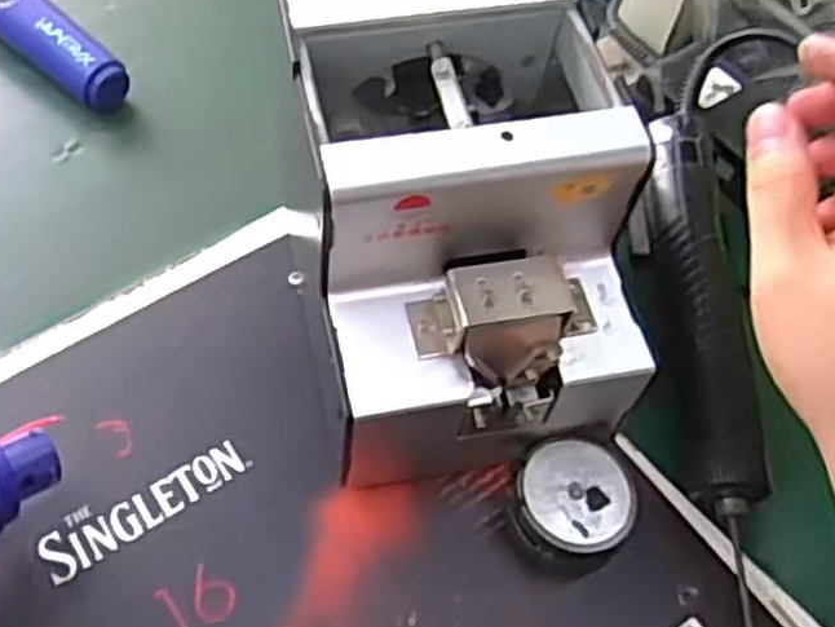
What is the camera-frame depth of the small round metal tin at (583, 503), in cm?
40.5
